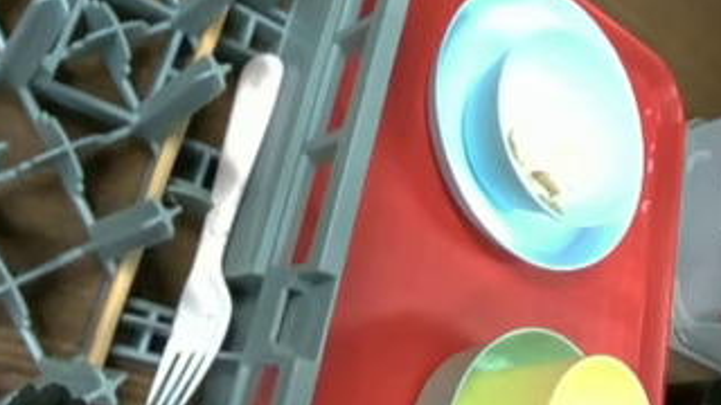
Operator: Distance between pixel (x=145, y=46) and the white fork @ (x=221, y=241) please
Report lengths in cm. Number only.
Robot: 9.5
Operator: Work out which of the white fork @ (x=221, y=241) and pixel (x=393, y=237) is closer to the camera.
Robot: white fork @ (x=221, y=241)
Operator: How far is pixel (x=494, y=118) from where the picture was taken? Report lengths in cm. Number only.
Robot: 39.1
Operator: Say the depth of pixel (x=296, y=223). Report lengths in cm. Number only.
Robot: 29.1
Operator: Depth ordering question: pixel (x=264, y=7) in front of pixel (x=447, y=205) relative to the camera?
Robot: Yes
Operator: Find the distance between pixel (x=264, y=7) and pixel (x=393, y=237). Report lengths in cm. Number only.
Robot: 13.3
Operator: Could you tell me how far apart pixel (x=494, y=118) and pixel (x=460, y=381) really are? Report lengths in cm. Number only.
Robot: 13.9
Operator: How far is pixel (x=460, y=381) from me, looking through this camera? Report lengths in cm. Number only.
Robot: 36.2
